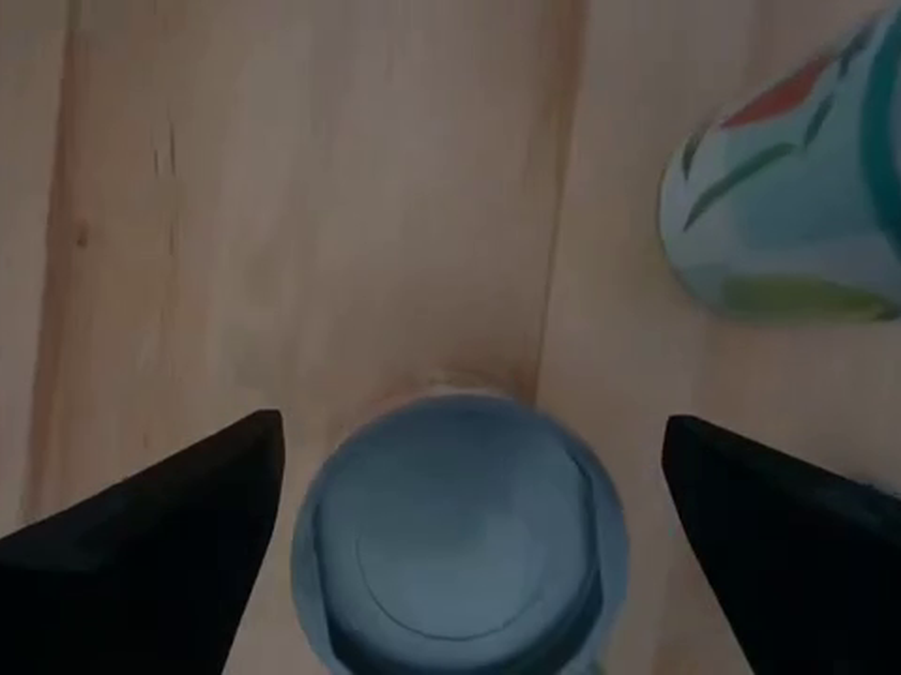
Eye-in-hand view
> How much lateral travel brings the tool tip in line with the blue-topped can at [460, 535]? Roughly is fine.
Left by 5 mm
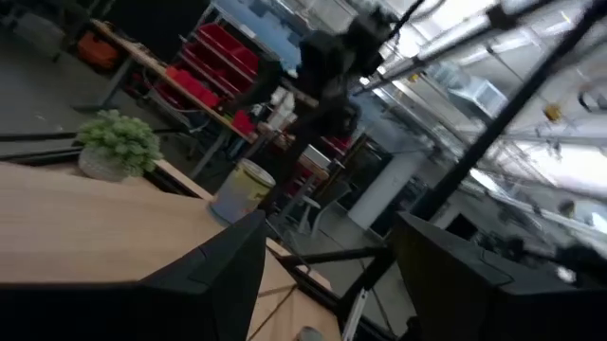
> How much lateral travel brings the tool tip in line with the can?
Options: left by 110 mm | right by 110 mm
left by 110 mm
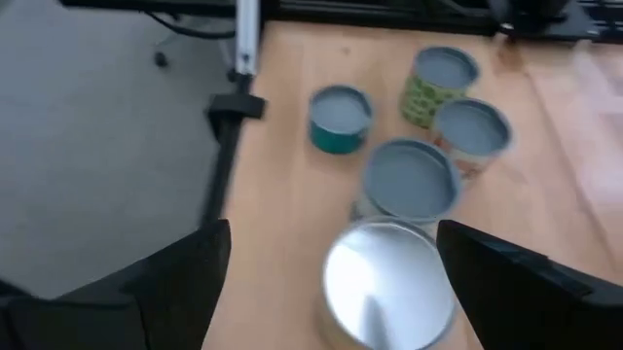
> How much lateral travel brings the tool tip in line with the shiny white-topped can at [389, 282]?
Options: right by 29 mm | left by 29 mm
right by 29 mm
